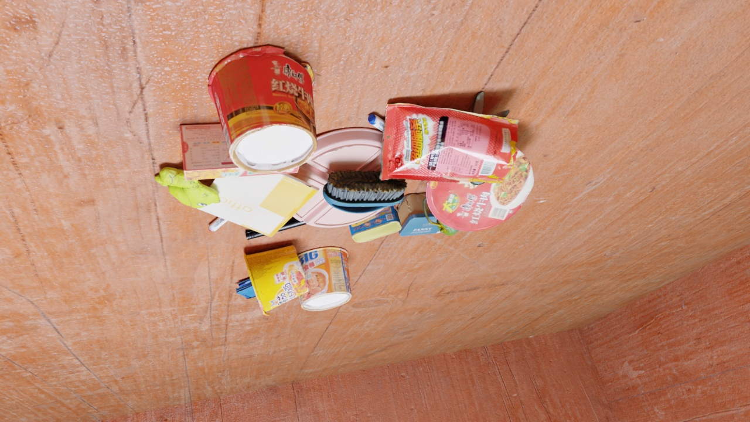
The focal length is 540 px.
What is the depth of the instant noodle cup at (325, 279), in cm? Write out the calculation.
Edges: (324, 247), (324, 310)
Real span ≈ 15.2 cm
Span in pixels = 310 - 247 = 63 px
Depth = focal length × real span / span in pixels = 540 × 15.2 / 63 = 130.3 cm
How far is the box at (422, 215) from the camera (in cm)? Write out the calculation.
Edges: (398, 231), (457, 231)
Real span ≈ 12.4 cm
Span in pixels = 457 - 398 = 59 px
Depth = focal length × real span / span in pixels = 540 × 12.4 / 59 = 113.5 cm
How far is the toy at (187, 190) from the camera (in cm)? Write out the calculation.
Edges: (161, 169), (218, 202)
Real span ≈ 10.5 cm
Span in pixels = √((218 - 161)² + (202 - 169)²) = 66 px
Depth = focal length × real span / span in pixels = 540 × 10.5 / 66 = 85.9 cm
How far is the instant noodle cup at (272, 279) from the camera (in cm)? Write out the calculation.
Edges: (246, 254), (265, 314)
Real span ≈ 13.8 cm
Span in pixels = √((265 - 246)² + (314 - 254)²) = 63 px
Depth = focal length × real span / span in pixels = 540 × 13.8 / 63 = 118.3 cm
